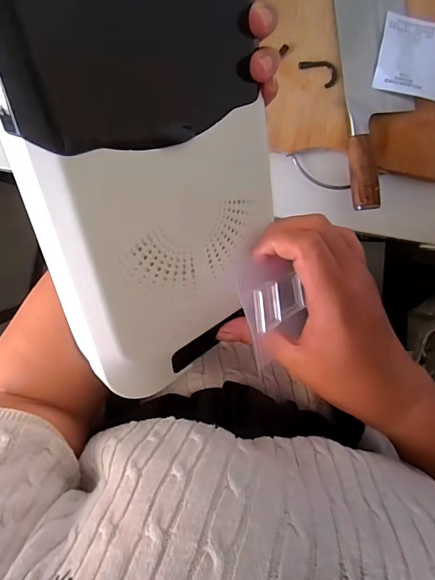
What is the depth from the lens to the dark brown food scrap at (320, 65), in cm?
49.2
